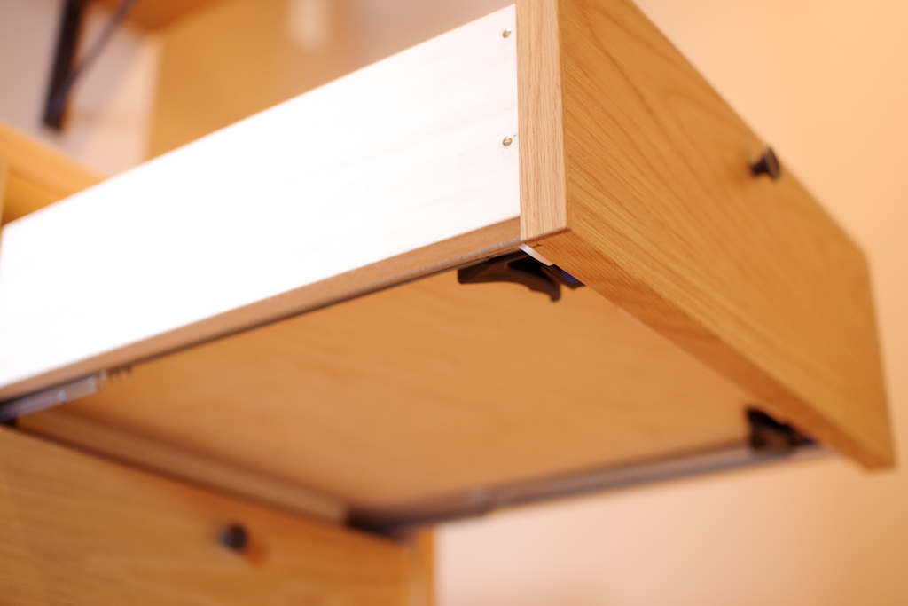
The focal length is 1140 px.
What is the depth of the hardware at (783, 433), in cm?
69.7
